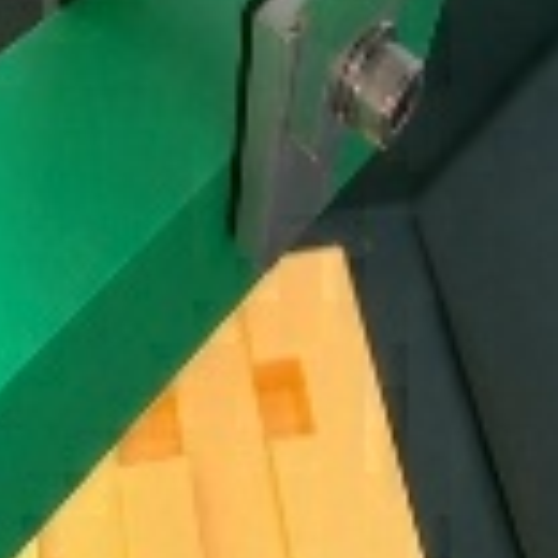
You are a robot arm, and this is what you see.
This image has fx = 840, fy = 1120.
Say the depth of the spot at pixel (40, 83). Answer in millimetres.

About 140 millimetres.

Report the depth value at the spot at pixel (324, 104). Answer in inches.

About 5.2 inches.

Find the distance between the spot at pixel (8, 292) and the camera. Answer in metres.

About 0.117 metres.

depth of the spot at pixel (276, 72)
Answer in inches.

About 4.9 inches.

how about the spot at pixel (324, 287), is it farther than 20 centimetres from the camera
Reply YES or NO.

YES.

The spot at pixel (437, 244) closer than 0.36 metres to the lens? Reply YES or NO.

NO.

